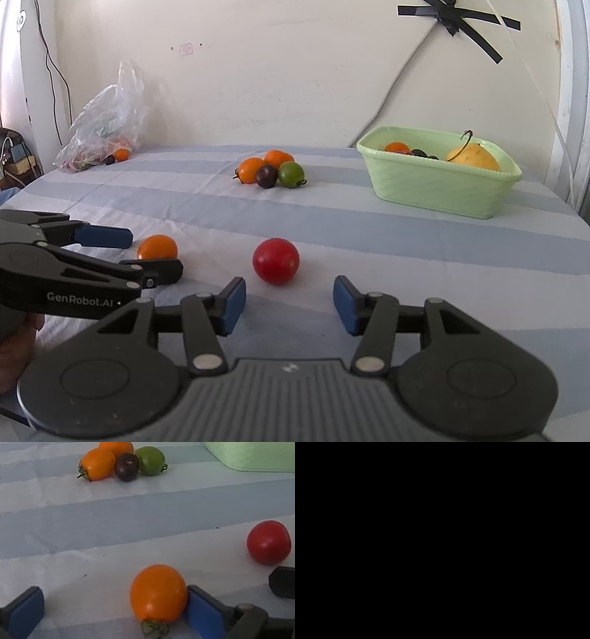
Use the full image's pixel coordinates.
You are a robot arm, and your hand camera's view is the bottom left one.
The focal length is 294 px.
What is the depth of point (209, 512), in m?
0.232
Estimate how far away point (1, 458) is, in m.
0.351
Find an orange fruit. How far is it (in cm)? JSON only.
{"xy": [157, 593], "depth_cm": 13.3}
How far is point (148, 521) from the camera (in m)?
0.223
